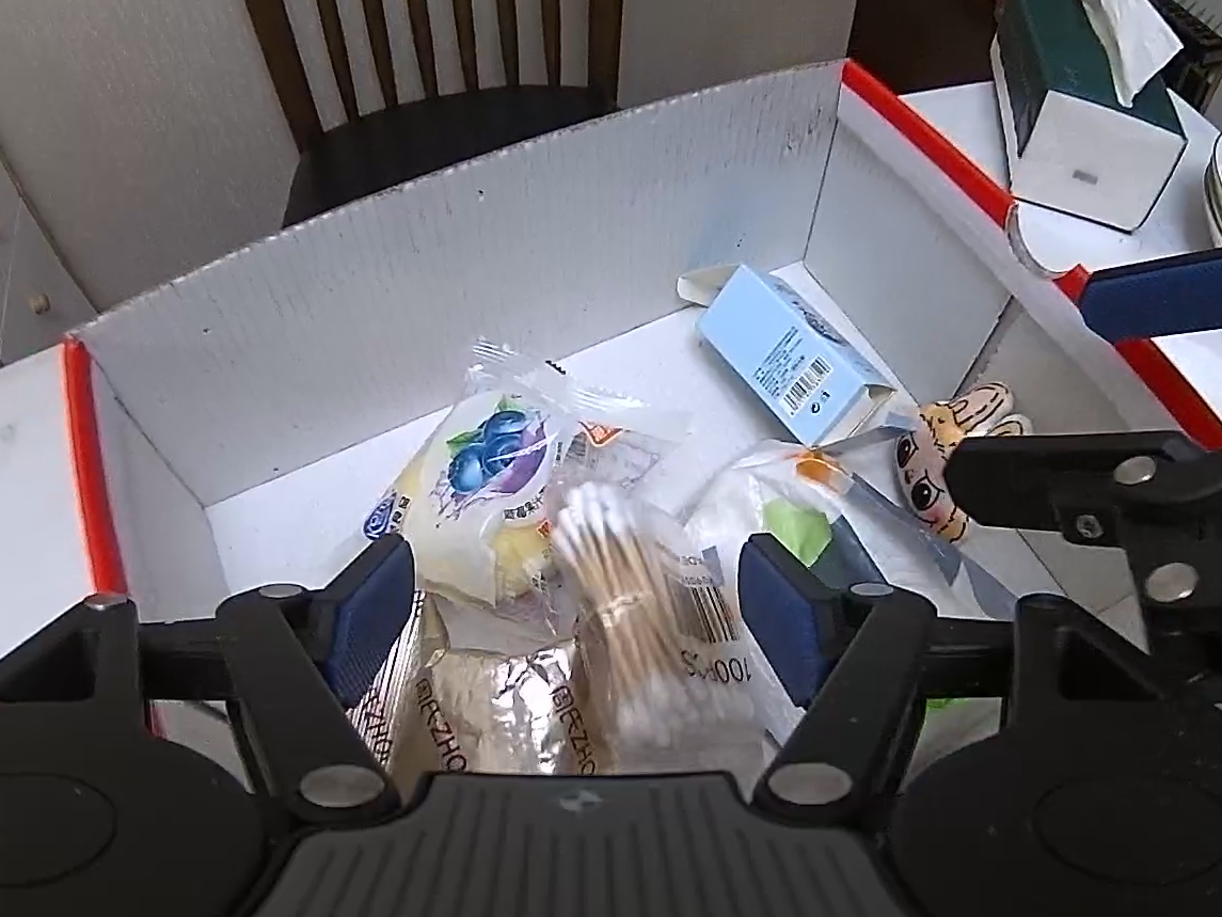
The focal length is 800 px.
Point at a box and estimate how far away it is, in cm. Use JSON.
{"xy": [796, 363], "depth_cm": 27.1}
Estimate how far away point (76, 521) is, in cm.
27.8
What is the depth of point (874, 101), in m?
0.257
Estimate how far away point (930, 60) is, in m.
1.818
